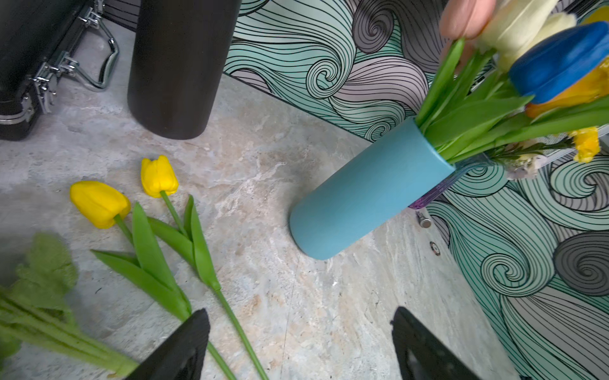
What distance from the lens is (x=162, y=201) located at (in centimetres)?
25.7

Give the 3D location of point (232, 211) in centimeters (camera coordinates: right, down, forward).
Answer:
(-9.8, 2.3, 30.4)

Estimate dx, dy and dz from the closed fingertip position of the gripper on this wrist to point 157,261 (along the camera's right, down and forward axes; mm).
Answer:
(-136, 10, 107)

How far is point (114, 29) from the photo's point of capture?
34.8cm

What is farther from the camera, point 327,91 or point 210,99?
point 327,91

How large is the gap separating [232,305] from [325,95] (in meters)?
0.565

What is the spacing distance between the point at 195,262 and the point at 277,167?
222mm

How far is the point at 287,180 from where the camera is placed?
40.5 centimetres

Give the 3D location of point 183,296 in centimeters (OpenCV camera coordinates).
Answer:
(-11.4, 9.4, 20.9)

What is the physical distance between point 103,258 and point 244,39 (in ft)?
1.500

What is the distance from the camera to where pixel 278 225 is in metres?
0.340

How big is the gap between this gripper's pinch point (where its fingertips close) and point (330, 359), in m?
0.241

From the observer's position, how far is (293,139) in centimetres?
49.0

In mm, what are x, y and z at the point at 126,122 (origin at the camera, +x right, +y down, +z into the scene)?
(-230, -88, 281)

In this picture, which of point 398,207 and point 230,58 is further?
point 230,58

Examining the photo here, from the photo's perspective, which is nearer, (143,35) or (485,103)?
(485,103)

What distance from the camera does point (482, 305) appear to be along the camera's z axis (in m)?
0.656

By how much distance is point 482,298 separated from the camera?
2.161ft

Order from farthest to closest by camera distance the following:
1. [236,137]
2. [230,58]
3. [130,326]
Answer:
[230,58]
[236,137]
[130,326]

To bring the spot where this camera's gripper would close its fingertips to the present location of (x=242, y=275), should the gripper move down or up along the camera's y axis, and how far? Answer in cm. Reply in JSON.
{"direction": "down", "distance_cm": 4.5}

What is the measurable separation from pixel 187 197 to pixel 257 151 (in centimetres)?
15.8

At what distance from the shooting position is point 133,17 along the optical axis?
38.5 centimetres

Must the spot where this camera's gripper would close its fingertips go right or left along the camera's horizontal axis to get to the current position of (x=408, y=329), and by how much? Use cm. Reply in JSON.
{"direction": "right", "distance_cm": 4.0}

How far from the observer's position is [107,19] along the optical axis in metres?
0.373

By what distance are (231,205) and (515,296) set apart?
0.812 metres

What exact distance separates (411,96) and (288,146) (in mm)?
507

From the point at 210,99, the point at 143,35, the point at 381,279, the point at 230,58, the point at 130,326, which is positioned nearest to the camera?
the point at 130,326
